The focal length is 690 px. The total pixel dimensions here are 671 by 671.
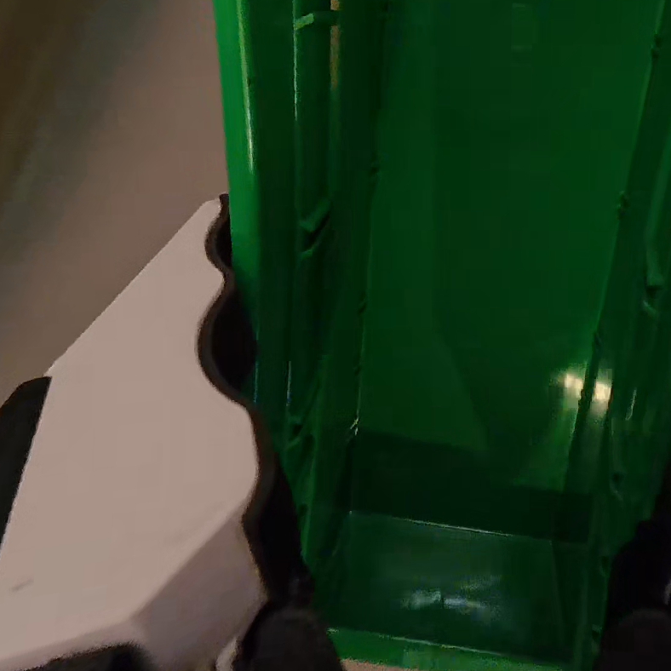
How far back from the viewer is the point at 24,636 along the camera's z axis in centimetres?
6.9

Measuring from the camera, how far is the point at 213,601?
0.07 meters

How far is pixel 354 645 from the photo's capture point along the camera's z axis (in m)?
0.22

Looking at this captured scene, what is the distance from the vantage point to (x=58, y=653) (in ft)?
0.22

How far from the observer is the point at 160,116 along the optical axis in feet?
0.78

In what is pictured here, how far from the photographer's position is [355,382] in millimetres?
216
